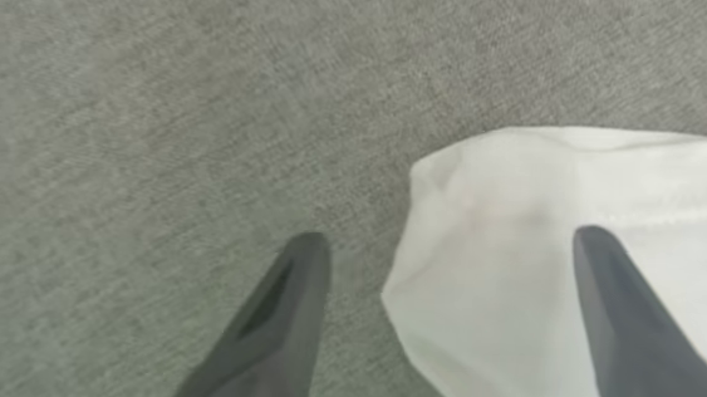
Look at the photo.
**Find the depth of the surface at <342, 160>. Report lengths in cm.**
14.0

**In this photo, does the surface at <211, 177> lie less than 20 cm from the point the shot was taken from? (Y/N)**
Y.

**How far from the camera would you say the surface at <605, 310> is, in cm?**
8.1

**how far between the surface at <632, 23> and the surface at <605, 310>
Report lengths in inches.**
3.5

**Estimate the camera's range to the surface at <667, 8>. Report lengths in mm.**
139

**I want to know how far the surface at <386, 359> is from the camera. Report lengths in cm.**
13.8

